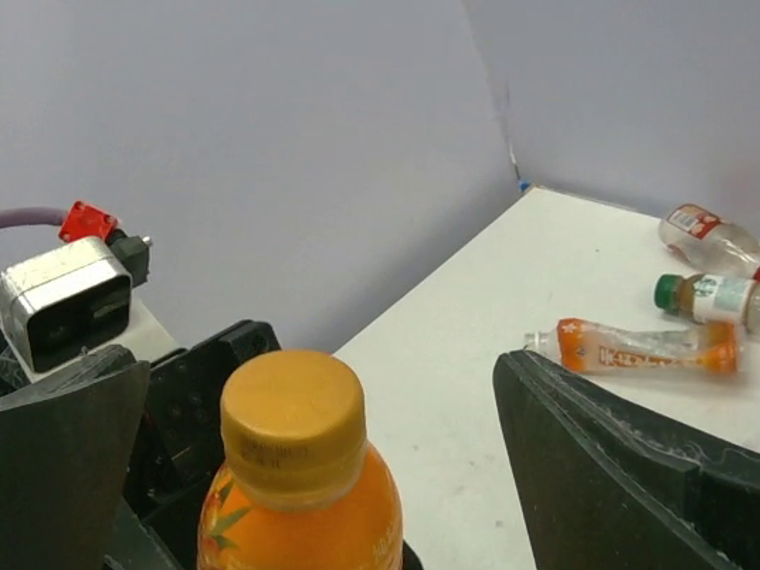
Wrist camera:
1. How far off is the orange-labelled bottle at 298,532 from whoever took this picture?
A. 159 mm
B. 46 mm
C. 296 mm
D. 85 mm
A. 159 mm
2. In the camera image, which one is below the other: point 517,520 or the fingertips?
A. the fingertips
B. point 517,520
B. point 517,520
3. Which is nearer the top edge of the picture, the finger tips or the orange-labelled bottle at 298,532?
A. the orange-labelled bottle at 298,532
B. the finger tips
B. the finger tips
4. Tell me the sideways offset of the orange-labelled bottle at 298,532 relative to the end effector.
left by 5 mm
